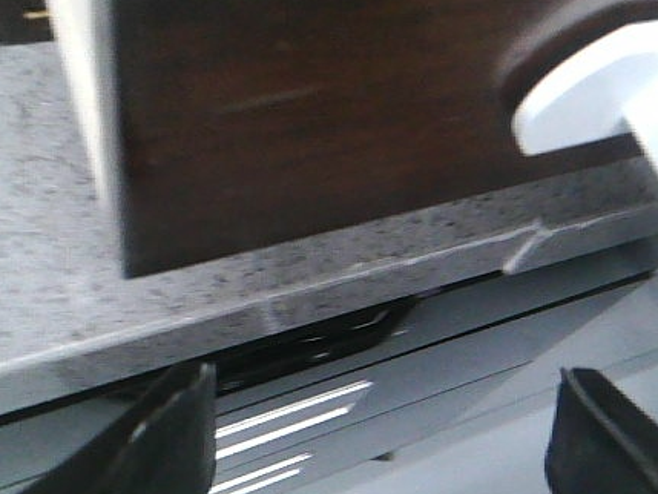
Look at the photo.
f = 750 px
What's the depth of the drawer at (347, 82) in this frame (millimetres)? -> 87 millimetres
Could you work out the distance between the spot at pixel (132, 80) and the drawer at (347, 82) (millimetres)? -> 25 millimetres
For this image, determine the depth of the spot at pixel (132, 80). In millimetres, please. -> 74 millimetres
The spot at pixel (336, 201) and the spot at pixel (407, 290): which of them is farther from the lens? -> The spot at pixel (407, 290)
